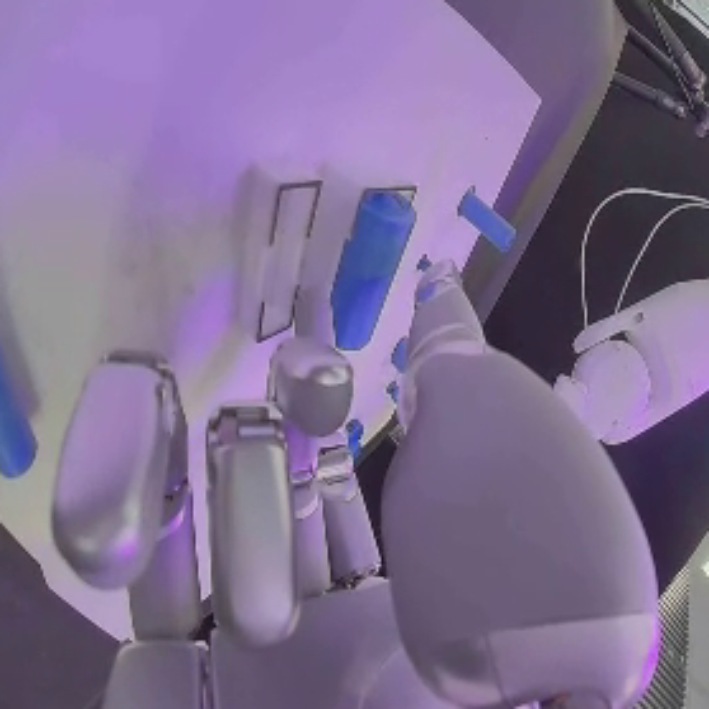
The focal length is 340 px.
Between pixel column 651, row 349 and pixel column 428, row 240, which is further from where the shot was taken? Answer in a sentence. Pixel column 651, row 349 sits farther back.
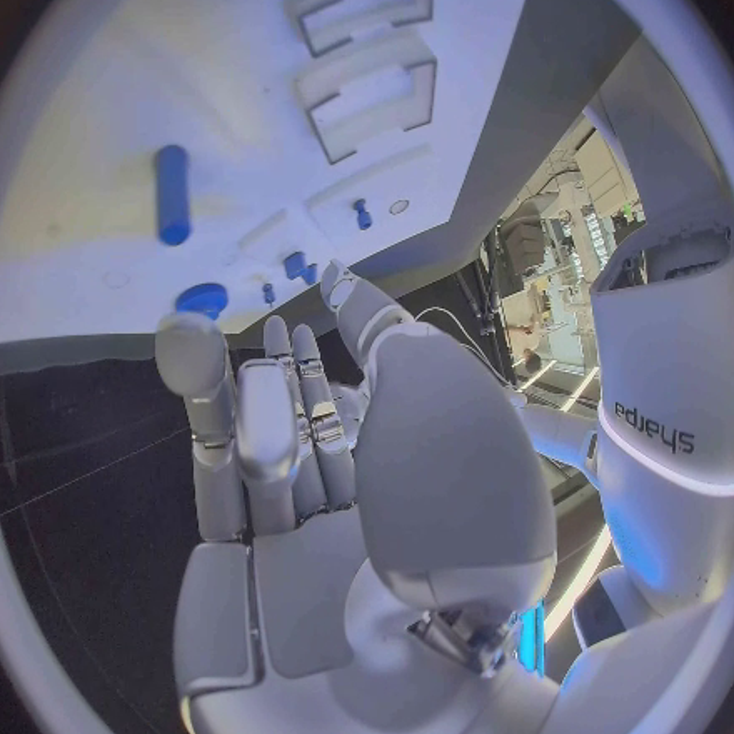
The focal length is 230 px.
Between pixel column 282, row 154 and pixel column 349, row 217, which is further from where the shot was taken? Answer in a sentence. Pixel column 349, row 217 sits farther back.
